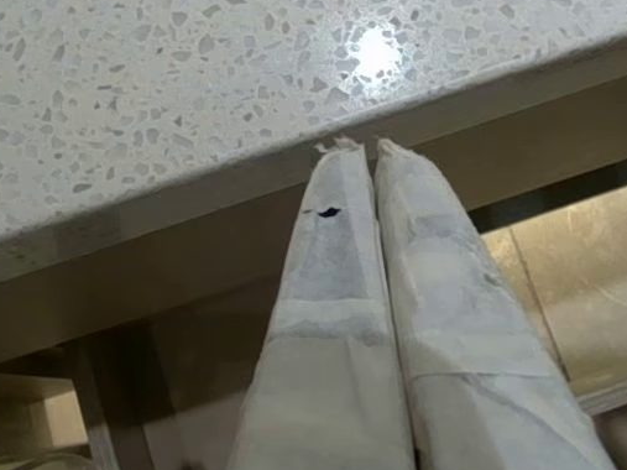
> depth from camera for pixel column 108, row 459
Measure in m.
around 0.617 m
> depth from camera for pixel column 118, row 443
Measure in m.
around 0.644 m
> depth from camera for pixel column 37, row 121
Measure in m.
around 0.195 m
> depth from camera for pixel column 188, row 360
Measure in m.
around 0.752 m
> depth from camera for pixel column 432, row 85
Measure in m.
around 0.193 m
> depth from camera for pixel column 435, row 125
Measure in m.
around 0.207 m
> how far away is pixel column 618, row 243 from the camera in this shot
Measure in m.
around 0.811 m
